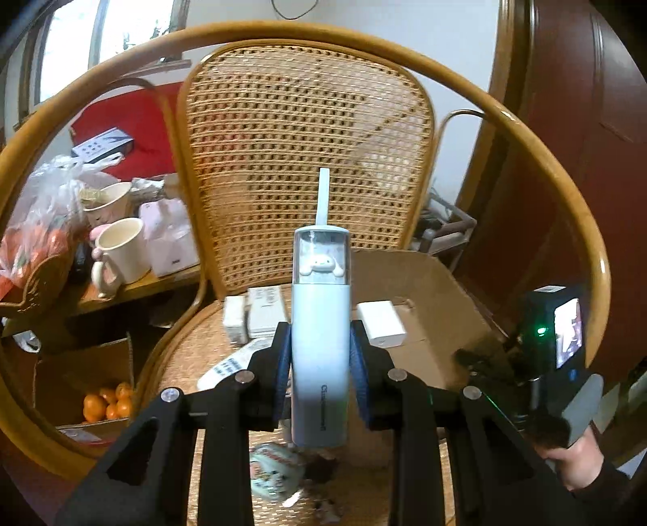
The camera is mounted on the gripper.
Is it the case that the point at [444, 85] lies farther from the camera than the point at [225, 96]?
yes
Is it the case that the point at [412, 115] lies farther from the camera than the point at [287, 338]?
yes
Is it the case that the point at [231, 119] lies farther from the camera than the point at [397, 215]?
no
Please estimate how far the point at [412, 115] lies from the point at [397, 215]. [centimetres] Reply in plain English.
~16.6 cm
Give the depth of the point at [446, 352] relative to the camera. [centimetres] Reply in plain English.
Looks like 28.4 cm.
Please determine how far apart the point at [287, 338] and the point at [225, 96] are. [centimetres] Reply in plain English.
I'd say 30.4 cm.
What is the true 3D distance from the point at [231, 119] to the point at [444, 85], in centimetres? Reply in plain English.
Roughly 33.2 cm in a straight line.
